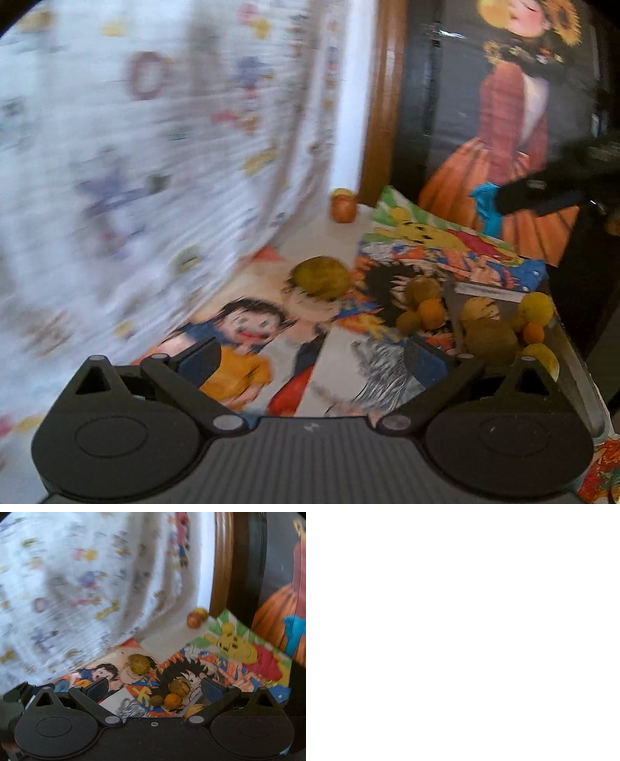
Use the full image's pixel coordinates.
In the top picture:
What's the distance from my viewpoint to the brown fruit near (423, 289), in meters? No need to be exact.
0.34 m
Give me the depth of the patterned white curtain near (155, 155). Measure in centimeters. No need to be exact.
16 cm
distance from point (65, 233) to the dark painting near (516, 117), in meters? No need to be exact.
1.03 m
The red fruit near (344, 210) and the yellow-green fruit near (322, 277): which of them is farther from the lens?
The red fruit
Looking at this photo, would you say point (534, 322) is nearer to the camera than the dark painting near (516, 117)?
Yes
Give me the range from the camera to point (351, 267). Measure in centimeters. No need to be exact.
44 cm
